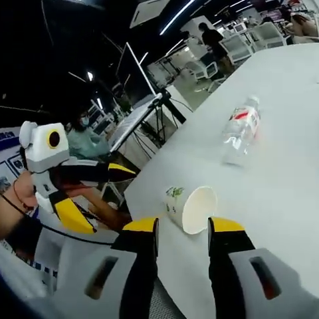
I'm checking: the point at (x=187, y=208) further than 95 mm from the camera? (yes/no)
yes

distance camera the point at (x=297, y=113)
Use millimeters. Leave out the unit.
169

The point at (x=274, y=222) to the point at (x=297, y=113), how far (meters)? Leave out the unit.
0.230

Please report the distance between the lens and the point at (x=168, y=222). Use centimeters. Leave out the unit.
25.9

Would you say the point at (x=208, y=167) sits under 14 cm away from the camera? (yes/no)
no

